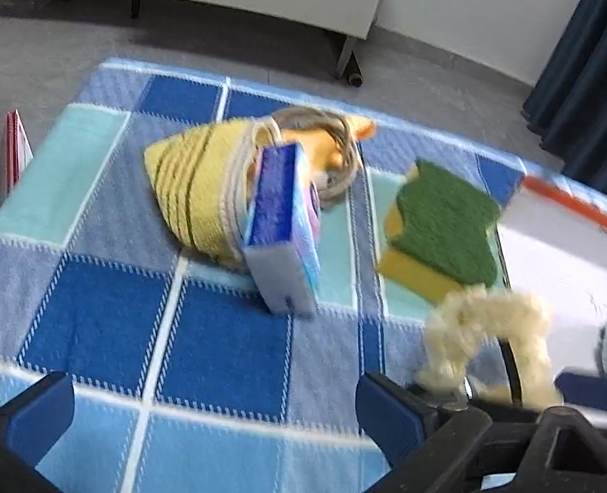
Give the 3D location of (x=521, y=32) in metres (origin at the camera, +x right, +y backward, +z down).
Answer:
(0.820, -1.542, -0.766)

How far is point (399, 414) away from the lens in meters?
0.114

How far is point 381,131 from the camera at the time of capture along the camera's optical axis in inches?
16.06

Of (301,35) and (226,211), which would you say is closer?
(226,211)

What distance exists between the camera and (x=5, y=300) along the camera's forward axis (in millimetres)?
201

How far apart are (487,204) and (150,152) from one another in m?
0.227

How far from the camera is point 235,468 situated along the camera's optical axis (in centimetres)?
18.8

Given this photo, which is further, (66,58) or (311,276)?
(66,58)

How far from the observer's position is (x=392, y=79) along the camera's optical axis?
144.2cm

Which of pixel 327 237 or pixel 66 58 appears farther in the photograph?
pixel 66 58

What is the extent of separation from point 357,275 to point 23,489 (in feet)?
0.777

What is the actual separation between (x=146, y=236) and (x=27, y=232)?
6.6 cm

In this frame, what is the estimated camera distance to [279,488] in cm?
18.7

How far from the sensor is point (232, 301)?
24.5cm

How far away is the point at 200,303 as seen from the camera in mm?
238

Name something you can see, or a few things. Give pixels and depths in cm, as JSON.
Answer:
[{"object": "sponge", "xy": [443, 225], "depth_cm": 29.3}, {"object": "checked table", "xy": [100, 316], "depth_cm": 21.4}, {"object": "yellow pouch", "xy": [198, 184], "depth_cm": 23.9}, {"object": "tissue pack", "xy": [280, 238], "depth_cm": 21.2}]

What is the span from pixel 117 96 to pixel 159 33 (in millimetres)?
1061

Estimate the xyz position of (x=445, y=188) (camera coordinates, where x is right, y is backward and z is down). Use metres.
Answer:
(0.097, -0.324, -0.039)
